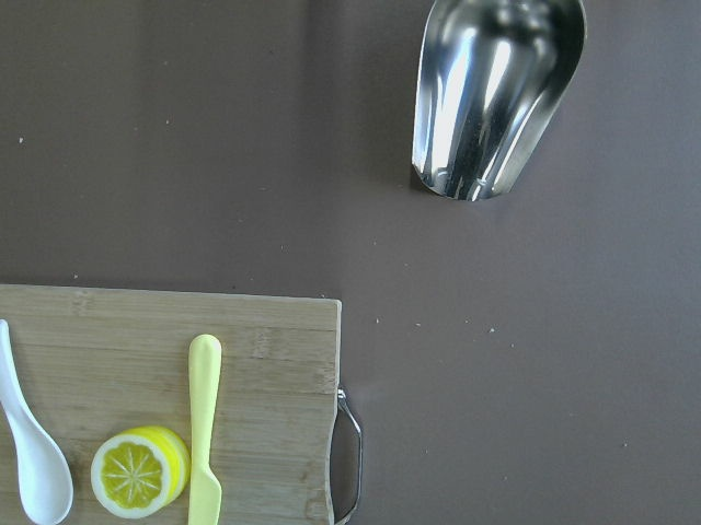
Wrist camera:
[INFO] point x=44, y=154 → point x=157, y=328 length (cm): 15.8
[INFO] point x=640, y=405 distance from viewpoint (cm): 35.2
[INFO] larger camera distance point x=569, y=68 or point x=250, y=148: point x=250, y=148
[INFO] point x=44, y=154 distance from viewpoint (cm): 37.7
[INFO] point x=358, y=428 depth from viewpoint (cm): 36.4
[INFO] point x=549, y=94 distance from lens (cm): 32.0
